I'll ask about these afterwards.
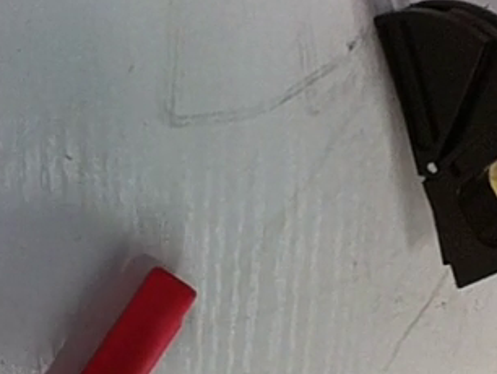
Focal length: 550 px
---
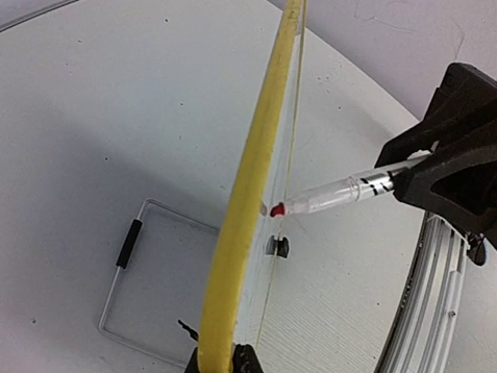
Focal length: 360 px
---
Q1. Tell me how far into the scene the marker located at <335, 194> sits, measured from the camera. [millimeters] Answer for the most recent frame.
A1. 122

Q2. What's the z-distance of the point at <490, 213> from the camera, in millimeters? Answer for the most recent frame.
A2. 148

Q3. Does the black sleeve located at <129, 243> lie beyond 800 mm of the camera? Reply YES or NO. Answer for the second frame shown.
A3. NO

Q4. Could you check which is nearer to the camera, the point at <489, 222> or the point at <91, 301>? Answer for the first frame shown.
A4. point at <91, 301>

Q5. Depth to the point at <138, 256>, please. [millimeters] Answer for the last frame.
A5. 347

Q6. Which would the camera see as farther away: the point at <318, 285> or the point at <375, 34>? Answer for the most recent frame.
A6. point at <375, 34>

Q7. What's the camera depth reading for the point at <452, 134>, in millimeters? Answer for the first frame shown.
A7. 126

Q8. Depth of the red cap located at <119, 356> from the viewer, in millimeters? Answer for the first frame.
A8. 110

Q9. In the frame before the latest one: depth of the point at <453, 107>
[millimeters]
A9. 123

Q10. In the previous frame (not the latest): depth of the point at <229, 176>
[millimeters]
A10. 121

